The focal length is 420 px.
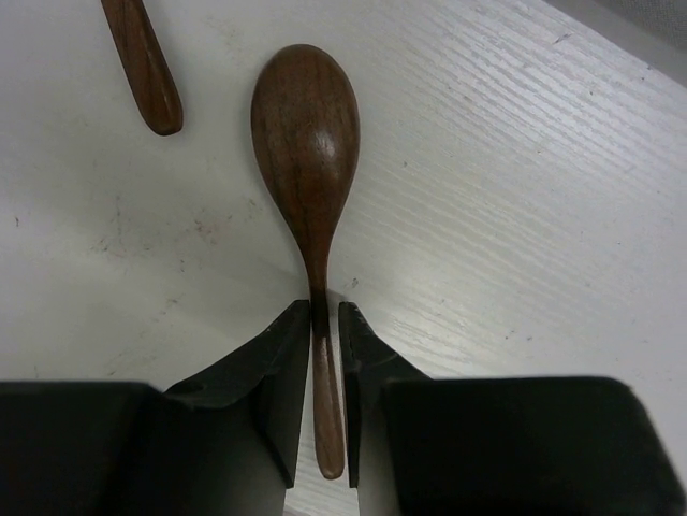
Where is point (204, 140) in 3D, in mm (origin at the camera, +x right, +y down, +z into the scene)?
(-45, -39, 133)

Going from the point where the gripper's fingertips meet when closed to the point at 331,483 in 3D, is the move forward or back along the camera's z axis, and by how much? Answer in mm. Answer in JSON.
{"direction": "forward", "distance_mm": 34}

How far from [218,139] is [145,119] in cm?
2.2

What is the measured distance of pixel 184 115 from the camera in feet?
0.426

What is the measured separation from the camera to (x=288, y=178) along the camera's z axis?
0.125 metres

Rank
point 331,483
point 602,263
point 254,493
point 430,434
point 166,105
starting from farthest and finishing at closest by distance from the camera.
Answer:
point 331,483 → point 602,263 → point 166,105 → point 254,493 → point 430,434

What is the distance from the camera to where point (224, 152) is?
0.440ft

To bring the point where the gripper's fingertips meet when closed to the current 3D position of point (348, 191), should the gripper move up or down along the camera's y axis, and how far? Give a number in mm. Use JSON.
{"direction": "up", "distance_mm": 39}

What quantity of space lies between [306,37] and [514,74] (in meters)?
0.064

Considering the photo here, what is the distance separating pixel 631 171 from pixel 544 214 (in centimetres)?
3.1

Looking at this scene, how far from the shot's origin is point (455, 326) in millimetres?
157

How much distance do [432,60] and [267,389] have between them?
0.347 feet

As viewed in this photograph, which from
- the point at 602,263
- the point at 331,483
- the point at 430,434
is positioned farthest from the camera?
the point at 331,483

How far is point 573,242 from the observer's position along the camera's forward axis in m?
0.146

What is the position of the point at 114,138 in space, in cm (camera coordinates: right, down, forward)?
(-7.4, -4.0, 13.2)

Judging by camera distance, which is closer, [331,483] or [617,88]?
[617,88]

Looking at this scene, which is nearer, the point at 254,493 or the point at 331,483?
the point at 254,493

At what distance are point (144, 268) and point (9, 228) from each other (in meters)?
0.046

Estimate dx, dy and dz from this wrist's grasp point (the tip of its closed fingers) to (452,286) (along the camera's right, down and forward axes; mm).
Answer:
(44, -8, 2)

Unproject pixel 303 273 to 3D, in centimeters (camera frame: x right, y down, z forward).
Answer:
(-1.5, 0.3, 14.9)

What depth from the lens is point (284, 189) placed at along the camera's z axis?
127mm

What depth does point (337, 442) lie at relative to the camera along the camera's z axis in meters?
0.166

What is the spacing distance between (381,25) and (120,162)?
0.092 m

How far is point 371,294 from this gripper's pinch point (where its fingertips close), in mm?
16

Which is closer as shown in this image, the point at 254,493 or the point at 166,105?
the point at 254,493

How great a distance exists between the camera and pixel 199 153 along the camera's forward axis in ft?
0.440

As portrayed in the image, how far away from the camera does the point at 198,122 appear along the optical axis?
0.429 feet
